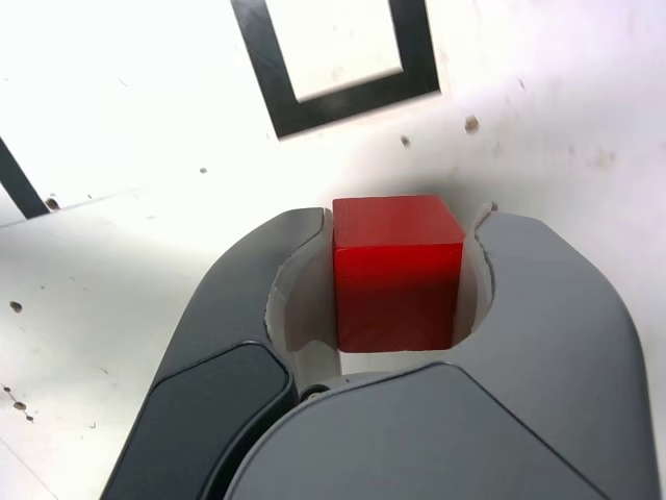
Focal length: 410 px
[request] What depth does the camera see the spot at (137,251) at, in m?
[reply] Maybe 0.286 meters.
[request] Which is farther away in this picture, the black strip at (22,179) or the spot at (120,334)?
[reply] The spot at (120,334) is deeper.
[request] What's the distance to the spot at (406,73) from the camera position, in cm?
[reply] Approximately 22.3 centimeters.
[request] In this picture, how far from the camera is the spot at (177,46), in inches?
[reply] Approximately 8.8 inches.
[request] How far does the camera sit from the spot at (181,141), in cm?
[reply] The spot at (181,141) sits about 24.8 centimeters away.
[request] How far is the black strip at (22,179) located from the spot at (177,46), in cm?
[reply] Best guess: 14.3 centimeters.
